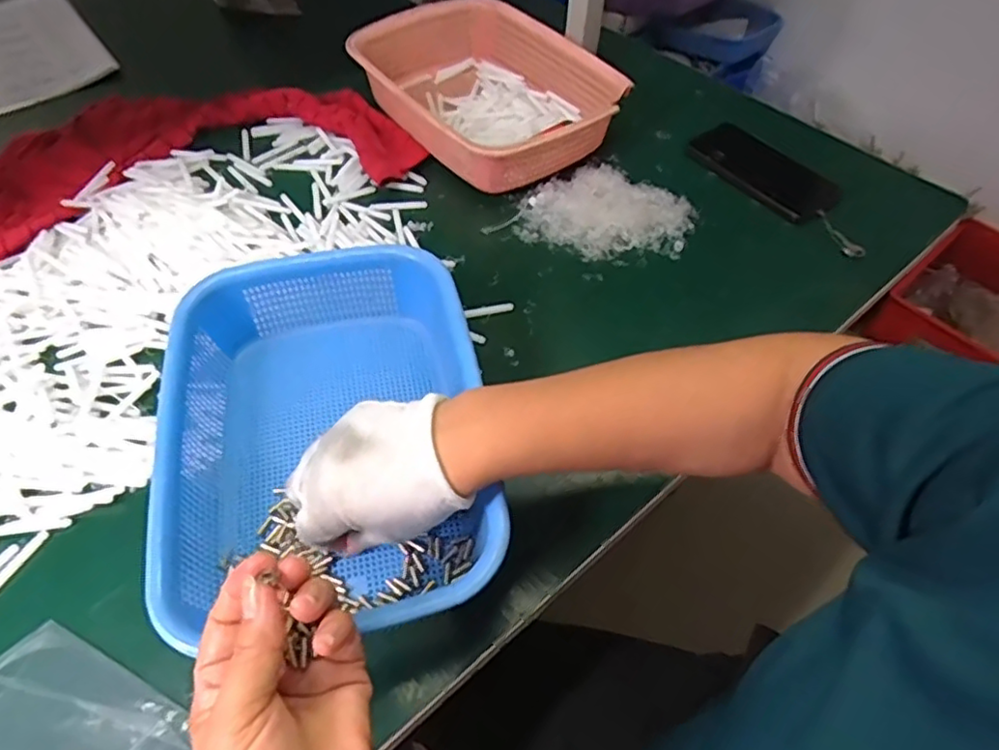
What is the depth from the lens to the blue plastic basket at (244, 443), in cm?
44.2
